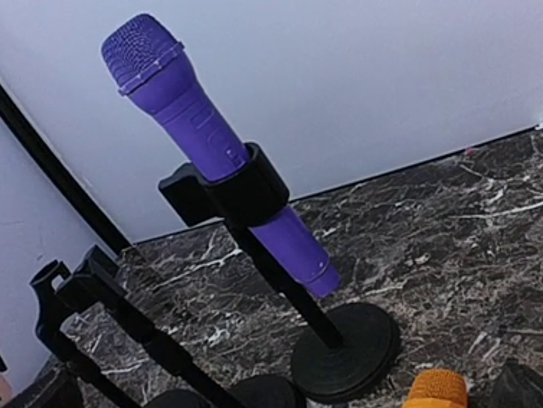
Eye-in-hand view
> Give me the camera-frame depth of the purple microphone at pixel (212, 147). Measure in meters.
0.301 m
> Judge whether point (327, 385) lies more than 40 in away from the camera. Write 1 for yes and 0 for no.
0
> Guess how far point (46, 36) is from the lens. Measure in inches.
28.9 in
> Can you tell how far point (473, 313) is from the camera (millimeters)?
403 mm
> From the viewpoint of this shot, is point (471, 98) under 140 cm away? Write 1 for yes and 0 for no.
1
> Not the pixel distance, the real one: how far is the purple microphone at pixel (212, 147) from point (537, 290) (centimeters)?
29.4 cm
